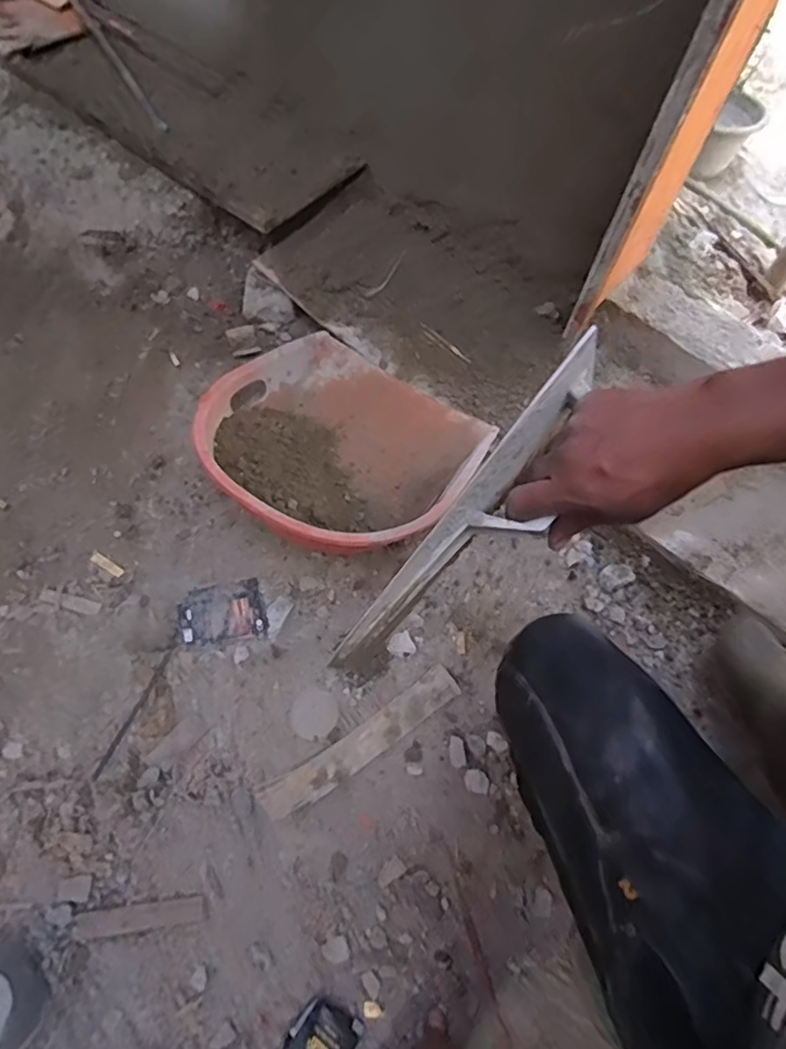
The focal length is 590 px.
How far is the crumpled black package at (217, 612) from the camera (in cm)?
86.6
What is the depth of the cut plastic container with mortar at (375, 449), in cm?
93.5
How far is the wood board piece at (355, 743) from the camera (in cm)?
80.0
